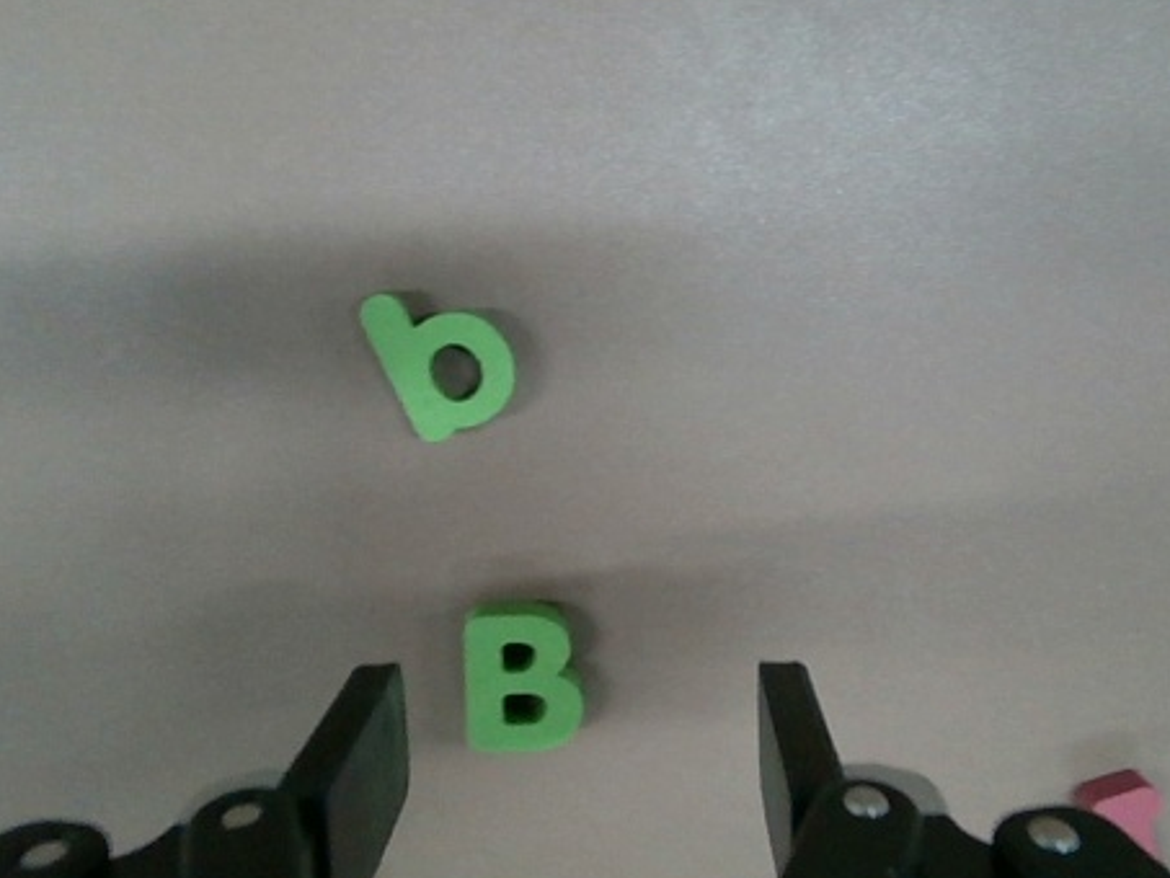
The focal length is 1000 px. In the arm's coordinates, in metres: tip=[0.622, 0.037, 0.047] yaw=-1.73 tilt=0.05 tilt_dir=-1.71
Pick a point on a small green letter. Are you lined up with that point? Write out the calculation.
Small green letter: at (517, 641)
Where the gripper would land: (582, 589)
Error right in the image ≈ -0.014 m
Error up in the image ≈ -0.008 m
Image right, in the arm's axes = (cos(yaw), sin(yaw)) = (cos(-1.73), sin(-1.73)) = (-0.159, -0.987)
Image up, in the arm's axes = (-sin(yaw), cos(yaw)) = (0.987, -0.159)
Move = error right · image right + error up · image up = -0.014 · (-0.159, -0.987) + (-0.008) · (0.987, -0.159) = (-0.006, 0.015) m
New position = tip + move = (0.622, 0.037) + (-0.006, 0.015) = (0.616, 0.052) m
Length of the move = √((-0.006)² + 0.015²) = 0.016 m
Lined up (within 0.02 m)? 0.016 < 0.02, so yes
